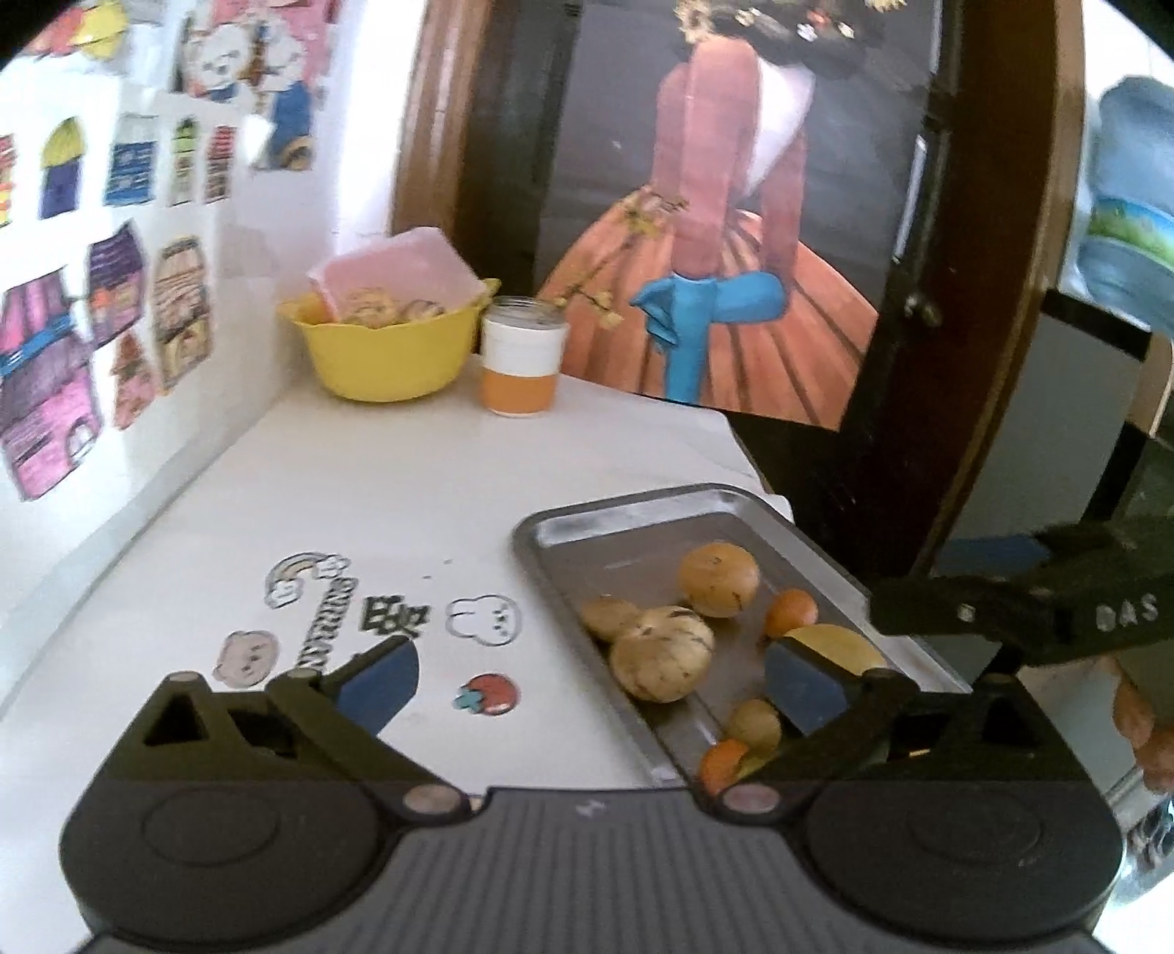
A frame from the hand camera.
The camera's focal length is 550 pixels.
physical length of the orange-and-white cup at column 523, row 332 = 11.8 cm
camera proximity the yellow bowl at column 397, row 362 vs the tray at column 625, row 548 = the tray
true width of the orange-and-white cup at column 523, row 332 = 7.7 cm
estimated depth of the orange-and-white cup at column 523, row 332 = 48.3 cm
